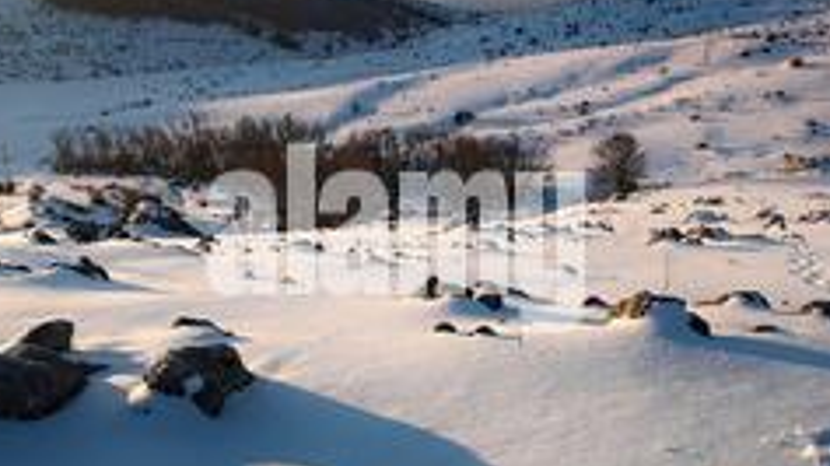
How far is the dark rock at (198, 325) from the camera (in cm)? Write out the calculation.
Endpoints: (170, 323), (233, 332)
Real span: about 40.4 cm
Span in pixels = sqrt((233 - 170)^2 + (332 - 323)^2) = 64 px
Focal length: about 900 px
Distance from the camera = focal length * real span / span in pixels = 900 * 40.4 / 64 = 568.1 cm
